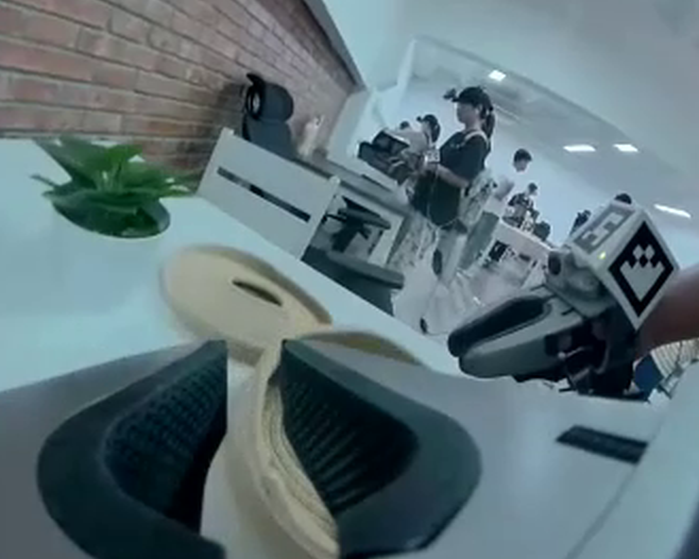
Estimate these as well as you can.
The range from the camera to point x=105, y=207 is 18.3 cm.
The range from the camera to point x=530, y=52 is 242.8 cm.
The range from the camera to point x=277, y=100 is 101.8 cm.
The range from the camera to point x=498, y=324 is 32.2 cm.
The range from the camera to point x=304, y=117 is 190.2 cm.
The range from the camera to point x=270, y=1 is 85.2 cm.
